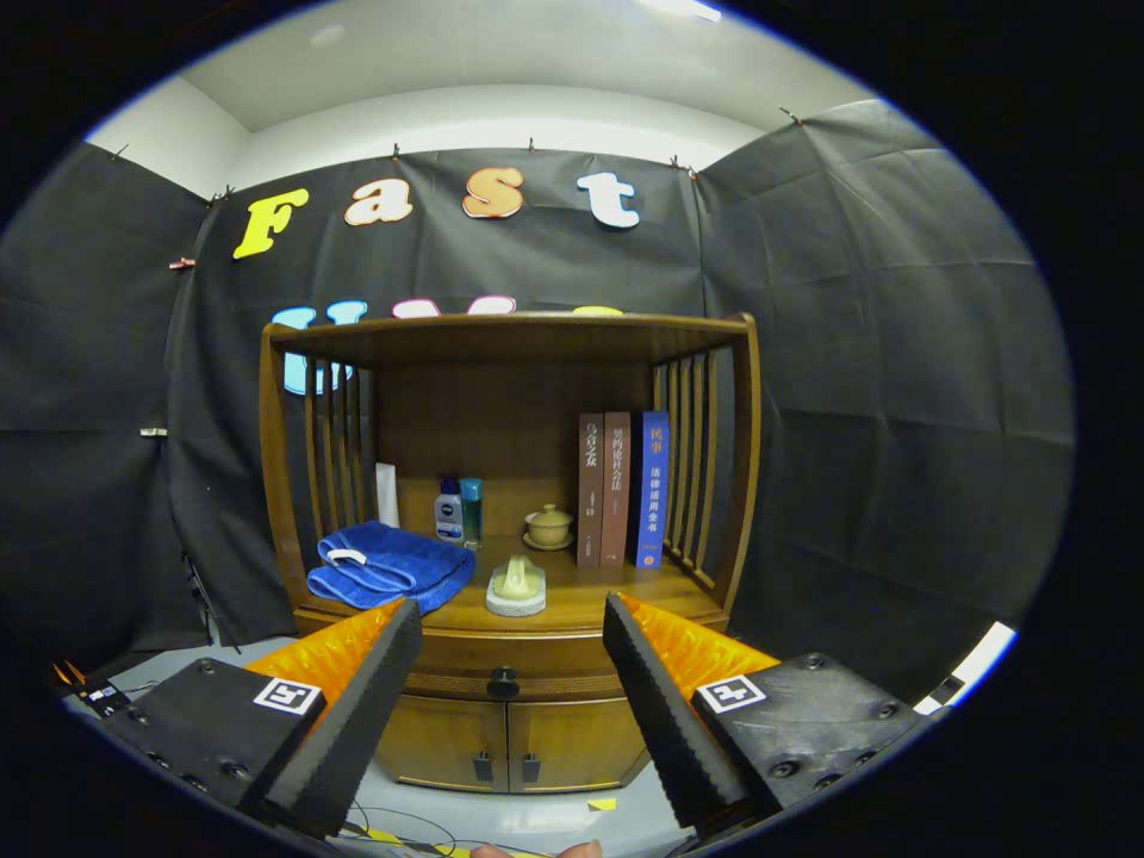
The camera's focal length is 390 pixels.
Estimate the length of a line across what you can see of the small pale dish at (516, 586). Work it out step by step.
Real size ≈ 7.1 cm
Opposite edges: (487, 585), (546, 585)
Size in pixels = 546 − 487 = 59 px
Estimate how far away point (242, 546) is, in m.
1.049
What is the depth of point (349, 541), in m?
0.472
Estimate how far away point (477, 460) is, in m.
0.712
